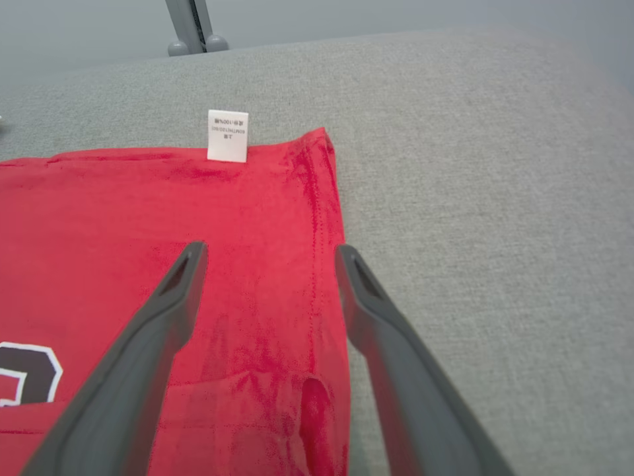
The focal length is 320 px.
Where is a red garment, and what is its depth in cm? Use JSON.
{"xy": [16, 256], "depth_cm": 19.1}
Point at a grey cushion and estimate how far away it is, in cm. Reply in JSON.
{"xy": [518, 180], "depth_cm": 19.4}
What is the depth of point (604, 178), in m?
0.192
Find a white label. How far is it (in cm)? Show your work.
Position in the image: (227, 123)
Edge pixels: (226, 161), (228, 111)
Span in the image = √((228 - 226)² + (161 - 111)²) = 50 px
Actual span ≈ 3.0 cm
Distance from the camera = focal length × actual span / span in the image = 320 × 3.0 / 50 = 19.2 cm
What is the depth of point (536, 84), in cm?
24.4
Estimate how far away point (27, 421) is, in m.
0.144
